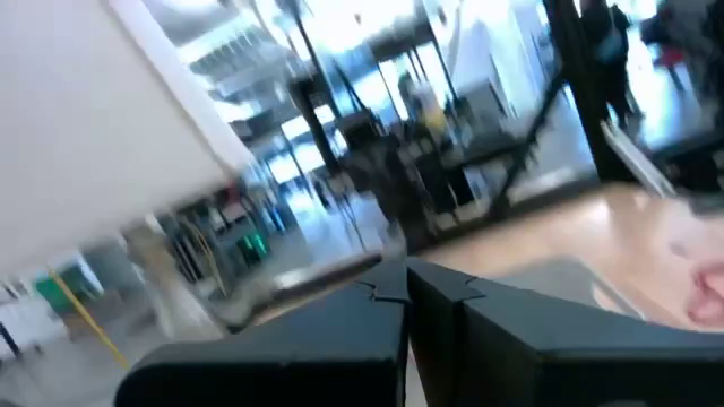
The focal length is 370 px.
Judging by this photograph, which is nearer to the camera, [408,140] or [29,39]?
[29,39]

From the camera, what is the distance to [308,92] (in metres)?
1.355

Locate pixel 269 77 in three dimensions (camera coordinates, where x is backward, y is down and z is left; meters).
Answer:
(-4.399, -1.564, 1.145)

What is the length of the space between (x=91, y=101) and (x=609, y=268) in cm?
52.0

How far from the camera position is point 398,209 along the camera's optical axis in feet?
2.268

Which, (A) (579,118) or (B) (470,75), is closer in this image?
(A) (579,118)

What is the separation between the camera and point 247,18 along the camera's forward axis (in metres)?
3.934

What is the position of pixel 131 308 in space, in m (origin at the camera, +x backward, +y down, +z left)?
(-4.981, 1.385, 3.198)

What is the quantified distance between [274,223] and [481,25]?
3231 mm

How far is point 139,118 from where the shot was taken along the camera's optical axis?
0.260 meters

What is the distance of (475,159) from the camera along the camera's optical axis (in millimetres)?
1151

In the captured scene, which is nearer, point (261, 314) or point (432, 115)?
point (261, 314)

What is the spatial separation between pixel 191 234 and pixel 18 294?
2.687 meters

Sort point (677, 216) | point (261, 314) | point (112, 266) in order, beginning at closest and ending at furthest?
point (677, 216) < point (261, 314) < point (112, 266)

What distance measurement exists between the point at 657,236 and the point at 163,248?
55.9cm

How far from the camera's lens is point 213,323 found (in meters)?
0.367

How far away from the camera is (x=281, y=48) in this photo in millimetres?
4353

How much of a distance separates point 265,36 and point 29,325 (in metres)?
4.723

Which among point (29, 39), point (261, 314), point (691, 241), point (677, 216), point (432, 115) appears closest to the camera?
point (29, 39)

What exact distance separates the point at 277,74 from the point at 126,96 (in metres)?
4.494

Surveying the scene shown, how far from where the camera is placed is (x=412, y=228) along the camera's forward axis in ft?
2.361

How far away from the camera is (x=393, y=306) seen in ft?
0.212

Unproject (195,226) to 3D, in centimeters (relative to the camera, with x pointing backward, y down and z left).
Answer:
(-429.3, 22.9, 199.6)
